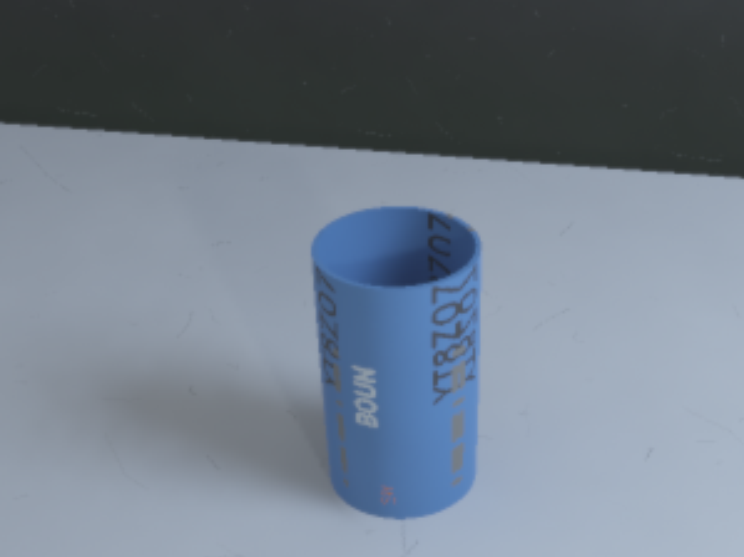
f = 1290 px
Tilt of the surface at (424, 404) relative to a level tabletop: 89 deg
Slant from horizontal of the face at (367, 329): 90 deg
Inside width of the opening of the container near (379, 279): 36 mm
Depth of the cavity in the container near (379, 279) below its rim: 62 mm
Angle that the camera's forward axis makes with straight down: 59 deg
